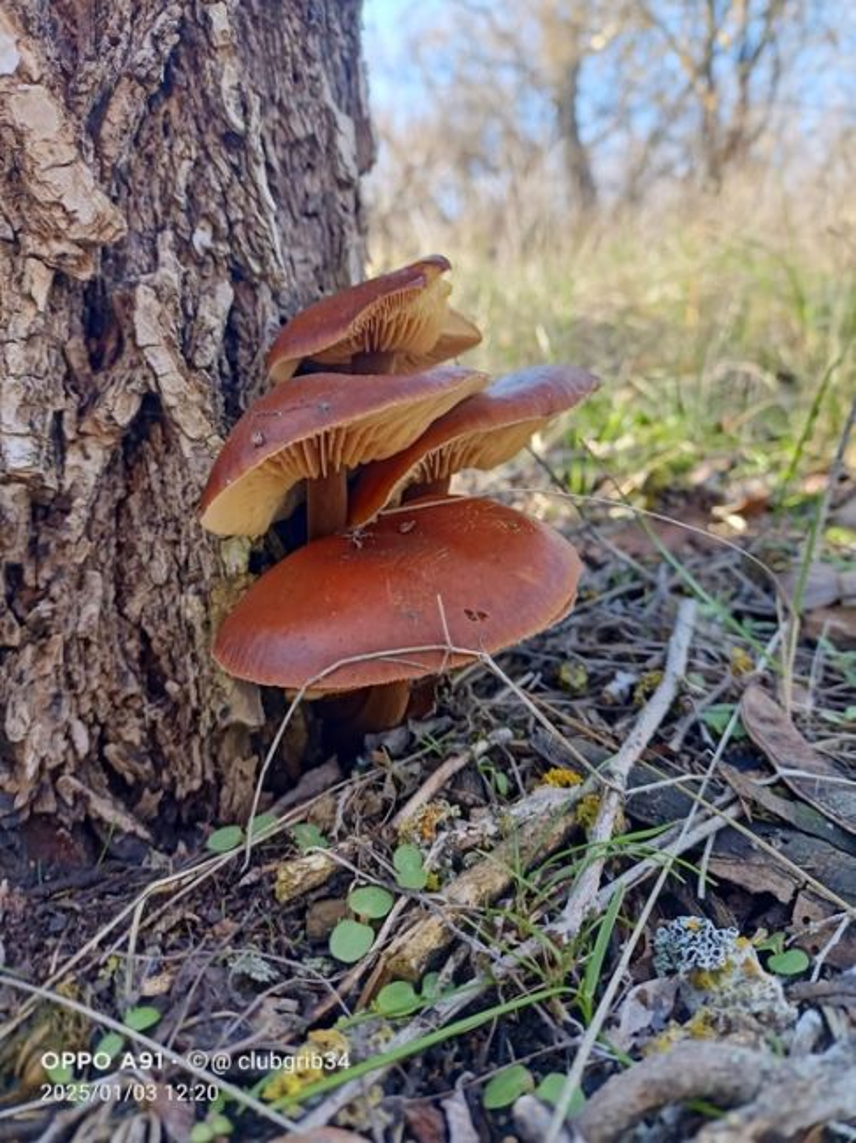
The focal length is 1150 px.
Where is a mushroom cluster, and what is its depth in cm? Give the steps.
Position in the image: (387, 502)
Edges: (359, 730), (415, 262)
Size in the image = √((415 − 359)² + (730 − 262)²) = 471 px
True size ≈ 8.1 cm
Depth = focal length × true size / size in the image = 1150 × 8.1 / 471 = 19.8 cm
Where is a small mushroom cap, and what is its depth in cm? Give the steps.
Position in the image: (401, 598)
Edges: (215, 647), (573, 549)
Size in the image = √((573 − 215)² + (647 − 549)²) = 371 px
True size ≈ 6.2 cm
Depth = focal length × true size / size in the image = 1150 × 6.2 / 371 = 19.2 cm
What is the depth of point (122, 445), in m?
0.198
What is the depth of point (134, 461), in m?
0.200
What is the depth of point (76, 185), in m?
0.180
